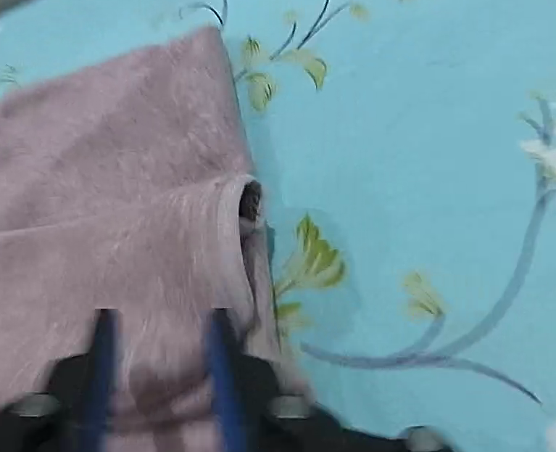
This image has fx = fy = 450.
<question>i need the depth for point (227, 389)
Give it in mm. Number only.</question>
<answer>91</answer>
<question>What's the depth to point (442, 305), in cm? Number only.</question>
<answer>14.5</answer>
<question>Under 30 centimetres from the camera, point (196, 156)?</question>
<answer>Yep.</answer>
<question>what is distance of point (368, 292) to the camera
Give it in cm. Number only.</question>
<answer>15.4</answer>
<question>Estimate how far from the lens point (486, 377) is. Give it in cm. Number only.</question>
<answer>12.8</answer>
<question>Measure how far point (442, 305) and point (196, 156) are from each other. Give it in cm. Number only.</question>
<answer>11.9</answer>
